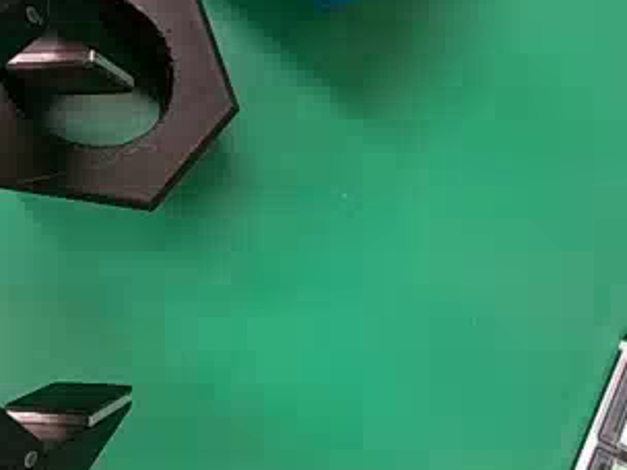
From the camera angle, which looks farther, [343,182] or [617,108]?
[617,108]

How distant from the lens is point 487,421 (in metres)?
0.311

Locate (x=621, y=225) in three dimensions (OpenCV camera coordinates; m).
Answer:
(0.254, -0.008, 0.349)

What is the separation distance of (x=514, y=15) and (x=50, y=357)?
0.344 meters

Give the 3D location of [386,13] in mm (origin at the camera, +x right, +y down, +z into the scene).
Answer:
(44, -133, 265)

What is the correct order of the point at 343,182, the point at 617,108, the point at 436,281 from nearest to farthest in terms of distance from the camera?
the point at 343,182 → the point at 436,281 → the point at 617,108

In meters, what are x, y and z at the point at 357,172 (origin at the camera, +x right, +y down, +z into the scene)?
(0.027, -0.037, 0.265)

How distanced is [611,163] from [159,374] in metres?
0.359

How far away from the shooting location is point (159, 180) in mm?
174

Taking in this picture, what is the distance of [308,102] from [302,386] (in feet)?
0.537

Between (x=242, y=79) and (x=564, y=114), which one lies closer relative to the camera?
(x=242, y=79)

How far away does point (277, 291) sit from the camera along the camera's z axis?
0.829 ft

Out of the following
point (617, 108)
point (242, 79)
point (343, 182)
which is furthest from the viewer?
point (617, 108)

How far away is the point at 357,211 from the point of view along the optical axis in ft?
0.875

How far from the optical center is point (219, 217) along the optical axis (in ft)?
0.785

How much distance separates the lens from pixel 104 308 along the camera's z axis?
0.222 meters

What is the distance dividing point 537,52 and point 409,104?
11.5 cm

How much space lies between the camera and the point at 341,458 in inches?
10.60

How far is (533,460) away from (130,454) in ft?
0.943

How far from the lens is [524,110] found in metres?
0.306

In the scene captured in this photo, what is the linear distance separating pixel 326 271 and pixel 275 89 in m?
0.106

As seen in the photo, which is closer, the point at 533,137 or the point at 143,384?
the point at 143,384

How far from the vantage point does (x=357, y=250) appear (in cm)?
26.8
